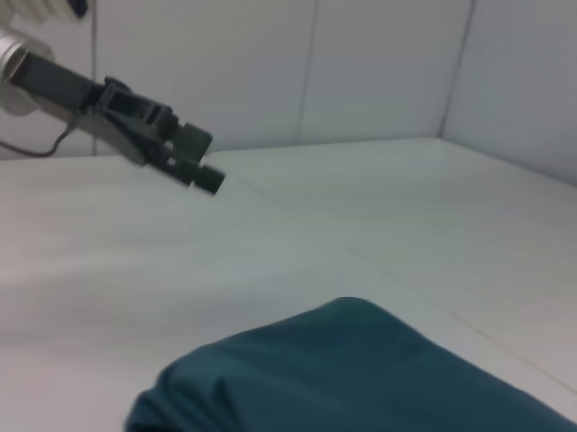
In camera coordinates, the spot at pixel (199, 106) has a depth of 94 centimetres.
Between the spot at pixel (181, 357) and the spot at pixel (554, 33), the more distant from the lens is the spot at pixel (554, 33).
The spot at pixel (116, 95) has a depth from the camera of 41 centimetres.
Of the spot at pixel (506, 194) and the spot at pixel (41, 230), the one farther from the camera is the spot at pixel (506, 194).
The spot at pixel (336, 373) sits 43 centimetres from the camera.
